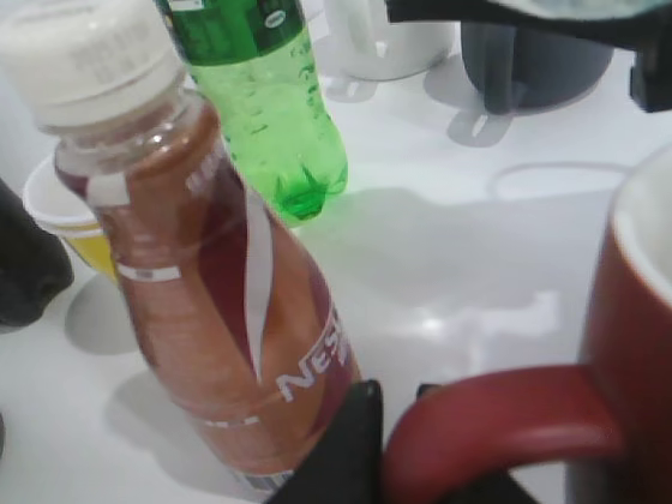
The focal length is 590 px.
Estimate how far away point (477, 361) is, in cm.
23.3
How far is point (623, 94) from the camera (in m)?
0.35
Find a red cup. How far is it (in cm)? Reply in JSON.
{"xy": [657, 423], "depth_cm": 6.8}
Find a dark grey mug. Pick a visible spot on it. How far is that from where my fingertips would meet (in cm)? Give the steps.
Where the fingertips would meet: pixel (395, 423), depth ≈ 12.0 cm
Dark grey mug: pixel (523, 69), depth ≈ 33.1 cm
Ahead = object depth - fingertip depth = 33.1 - 12.0 = 21.1 cm
Right of the fingertips ≈ 7.6 cm
Down from the fingertips ≈ -14.3 cm
Straight-line distance = √(ahead² + right² + down²) = √(21.1² + 7.6² + (-14.3)²) = 26.6 cm
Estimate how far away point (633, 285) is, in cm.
7.1
